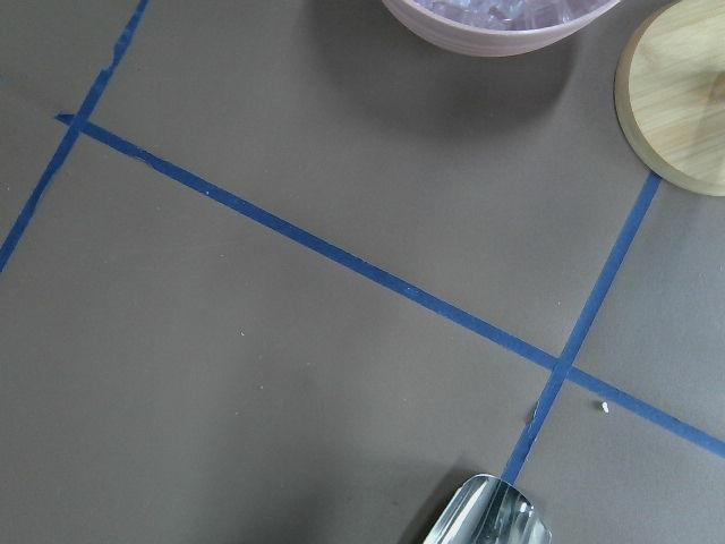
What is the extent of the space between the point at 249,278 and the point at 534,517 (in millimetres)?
257

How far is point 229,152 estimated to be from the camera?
388 mm

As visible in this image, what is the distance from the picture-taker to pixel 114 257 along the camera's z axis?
38.3 centimetres

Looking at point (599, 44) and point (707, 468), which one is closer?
point (707, 468)

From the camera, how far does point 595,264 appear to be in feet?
1.239

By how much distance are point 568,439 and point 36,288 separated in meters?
0.398

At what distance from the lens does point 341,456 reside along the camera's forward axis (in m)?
0.371

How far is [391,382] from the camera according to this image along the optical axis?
37.4 cm

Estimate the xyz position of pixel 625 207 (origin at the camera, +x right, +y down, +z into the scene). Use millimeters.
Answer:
(190, -45, 380)

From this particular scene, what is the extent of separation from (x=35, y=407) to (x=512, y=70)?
0.426 meters

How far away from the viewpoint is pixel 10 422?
37.5 cm

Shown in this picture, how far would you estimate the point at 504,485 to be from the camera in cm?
35.9

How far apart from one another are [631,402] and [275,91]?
1.123 ft

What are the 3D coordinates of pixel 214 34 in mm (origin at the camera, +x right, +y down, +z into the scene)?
(-113, -178, 395)

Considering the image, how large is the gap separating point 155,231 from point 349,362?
0.560 feet

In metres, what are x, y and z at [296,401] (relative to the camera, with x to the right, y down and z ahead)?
(-0.048, 0.094, 0.374)

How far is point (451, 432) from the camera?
14.58 inches

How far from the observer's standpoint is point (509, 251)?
37.9 cm

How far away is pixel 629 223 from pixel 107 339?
0.387 m
